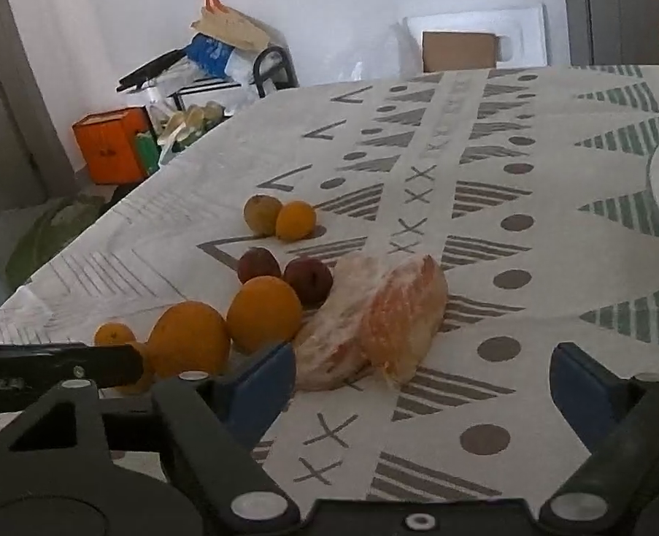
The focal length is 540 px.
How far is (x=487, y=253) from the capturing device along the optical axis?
0.933 feet

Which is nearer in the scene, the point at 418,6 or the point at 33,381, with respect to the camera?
the point at 33,381

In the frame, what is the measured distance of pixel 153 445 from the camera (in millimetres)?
89

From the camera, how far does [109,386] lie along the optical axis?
0.232 metres

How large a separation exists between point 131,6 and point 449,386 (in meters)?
2.405

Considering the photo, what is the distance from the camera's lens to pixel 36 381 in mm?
181

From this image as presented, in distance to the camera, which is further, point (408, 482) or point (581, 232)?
point (581, 232)

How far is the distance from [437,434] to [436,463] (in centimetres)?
1.4

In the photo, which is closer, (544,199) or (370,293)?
(370,293)

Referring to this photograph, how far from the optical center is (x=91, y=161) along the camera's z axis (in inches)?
100.60

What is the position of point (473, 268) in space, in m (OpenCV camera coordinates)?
(0.075, 0.001, 0.278)

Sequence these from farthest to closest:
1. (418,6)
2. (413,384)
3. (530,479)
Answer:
(418,6) → (413,384) → (530,479)

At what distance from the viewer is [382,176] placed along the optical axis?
36.5 cm

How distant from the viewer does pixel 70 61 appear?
245.2 cm

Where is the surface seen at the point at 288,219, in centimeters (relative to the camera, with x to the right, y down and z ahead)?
(-2.6, -3.0, 33.8)

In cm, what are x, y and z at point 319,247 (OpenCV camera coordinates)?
(-0.6, -1.2, 33.1)

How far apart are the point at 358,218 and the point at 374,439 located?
165mm

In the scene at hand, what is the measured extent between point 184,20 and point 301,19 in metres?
0.553

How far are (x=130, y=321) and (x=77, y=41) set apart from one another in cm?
258.5

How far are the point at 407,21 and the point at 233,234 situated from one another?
5.097 ft

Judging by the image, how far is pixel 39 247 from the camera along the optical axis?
230.7 cm

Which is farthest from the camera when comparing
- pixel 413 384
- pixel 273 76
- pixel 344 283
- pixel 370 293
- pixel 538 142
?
pixel 273 76

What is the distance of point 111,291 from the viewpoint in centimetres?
35.5
